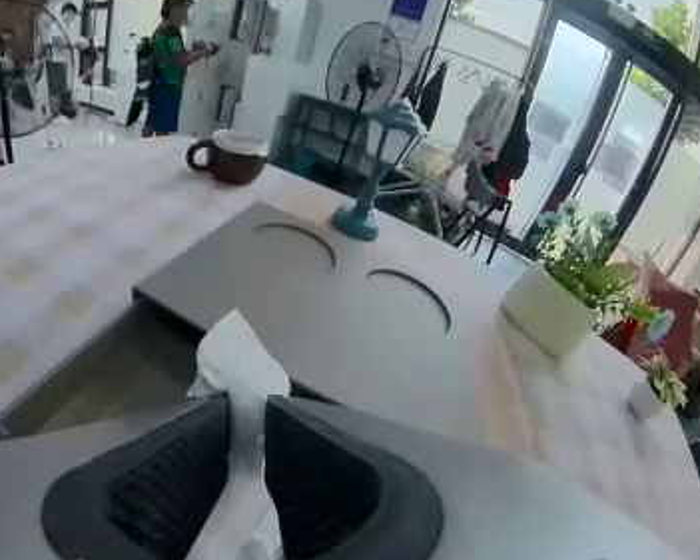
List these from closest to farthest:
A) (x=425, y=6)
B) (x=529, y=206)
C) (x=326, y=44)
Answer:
(x=425, y=6)
(x=326, y=44)
(x=529, y=206)

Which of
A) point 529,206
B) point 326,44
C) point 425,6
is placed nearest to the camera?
point 425,6

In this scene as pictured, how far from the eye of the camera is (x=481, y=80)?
101.28 inches

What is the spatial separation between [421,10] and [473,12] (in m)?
0.58

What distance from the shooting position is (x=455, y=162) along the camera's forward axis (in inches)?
97.78

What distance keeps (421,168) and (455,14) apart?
160.8 centimetres

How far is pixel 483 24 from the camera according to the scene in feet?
8.00

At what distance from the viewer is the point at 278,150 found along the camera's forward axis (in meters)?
2.84

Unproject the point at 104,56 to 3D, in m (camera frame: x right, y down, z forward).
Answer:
(-3.827, -3.820, 3.092)

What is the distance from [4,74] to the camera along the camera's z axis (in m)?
0.56

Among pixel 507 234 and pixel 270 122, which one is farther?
pixel 507 234

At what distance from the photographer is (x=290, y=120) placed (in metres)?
2.75

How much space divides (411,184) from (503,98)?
1.10 meters

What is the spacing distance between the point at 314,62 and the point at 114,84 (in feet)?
11.69

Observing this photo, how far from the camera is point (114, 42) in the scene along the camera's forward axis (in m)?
2.97

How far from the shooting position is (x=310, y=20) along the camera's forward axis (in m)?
2.32

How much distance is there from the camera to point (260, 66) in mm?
2370

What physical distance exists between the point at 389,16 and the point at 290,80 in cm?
116.4

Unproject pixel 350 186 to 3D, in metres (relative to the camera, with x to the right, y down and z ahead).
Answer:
(0.026, -0.931, 2.985)

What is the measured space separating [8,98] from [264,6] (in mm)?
2483

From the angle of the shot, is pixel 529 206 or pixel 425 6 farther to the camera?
pixel 529 206

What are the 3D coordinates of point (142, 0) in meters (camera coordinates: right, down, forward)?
(-2.716, -4.196, 2.625)

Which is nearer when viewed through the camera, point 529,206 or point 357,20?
point 357,20
